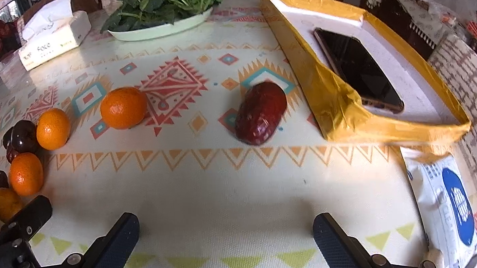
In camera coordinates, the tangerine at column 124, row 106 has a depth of 0.130 m.
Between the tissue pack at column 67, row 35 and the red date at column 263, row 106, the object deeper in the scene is the tissue pack.
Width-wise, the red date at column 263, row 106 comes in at 0.027 m.
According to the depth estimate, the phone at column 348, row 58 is 0.192 m from the camera.
